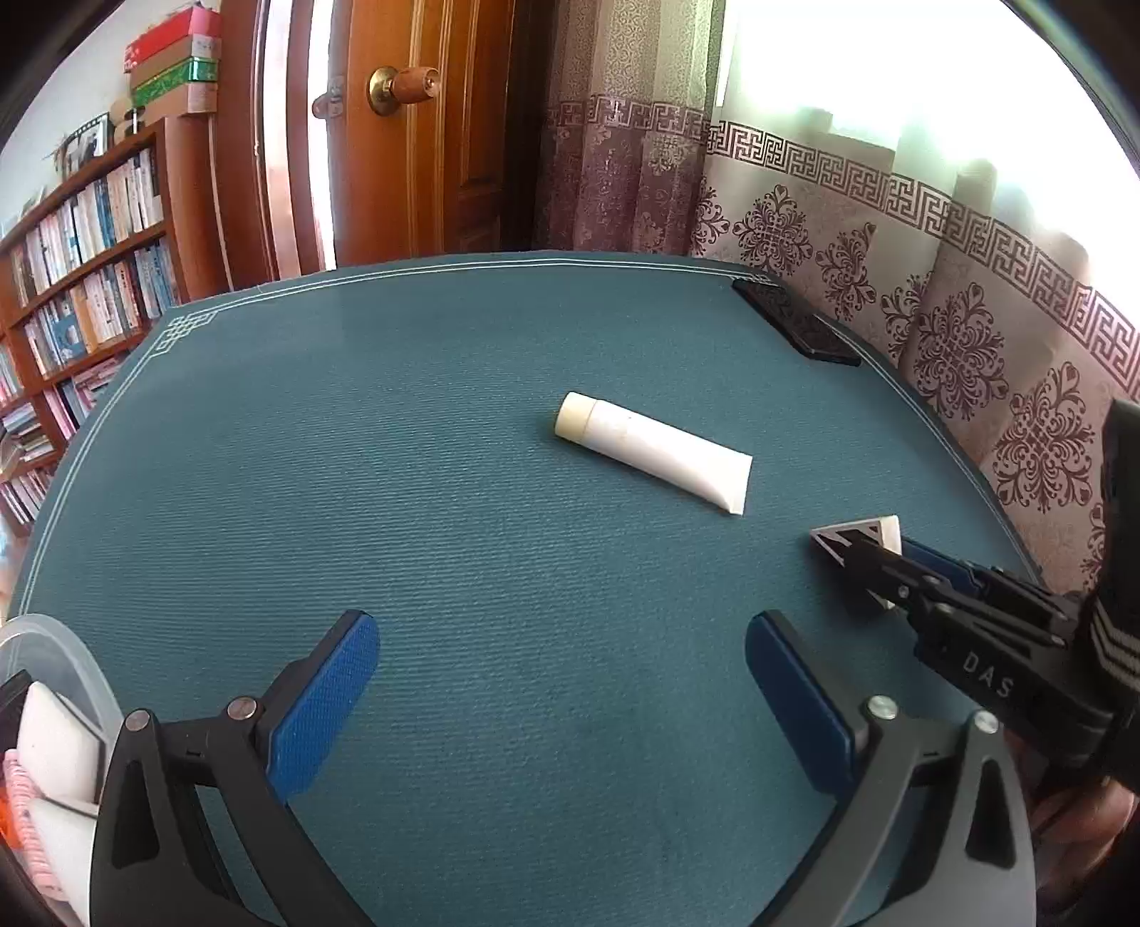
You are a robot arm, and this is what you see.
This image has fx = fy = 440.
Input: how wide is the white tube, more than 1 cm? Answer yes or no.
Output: yes
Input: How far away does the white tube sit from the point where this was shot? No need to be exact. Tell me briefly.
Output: The camera sees the white tube at a depth of 20 cm.
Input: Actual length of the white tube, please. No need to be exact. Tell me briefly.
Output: Based on the photo, the length of the white tube is estimated at 10 cm.
